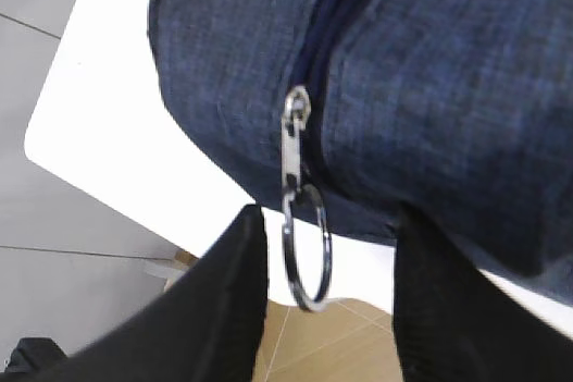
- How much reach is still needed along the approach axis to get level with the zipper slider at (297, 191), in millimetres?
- 5 millimetres along the approach axis.
